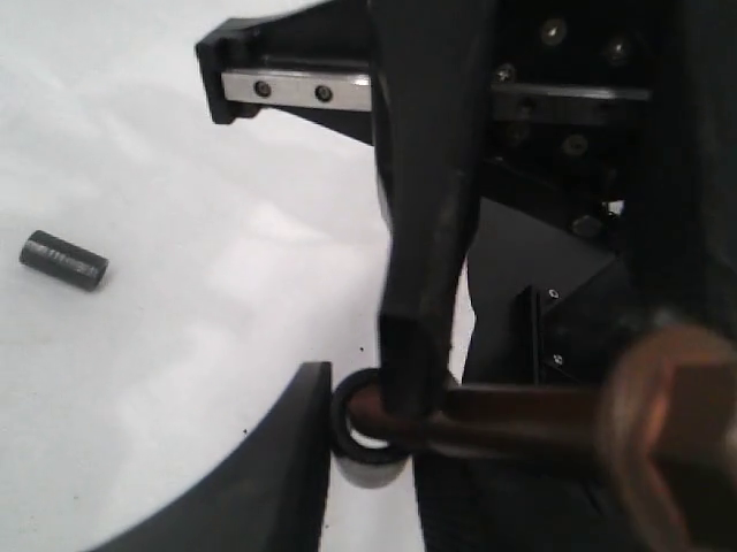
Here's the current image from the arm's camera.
**Tell me how far into the scene the loose sleeve sits, measured from the camera.**
It's 10.0 inches away.

**Determine the physical width of the loose sleeve.**
Probably around 0.6 inches.

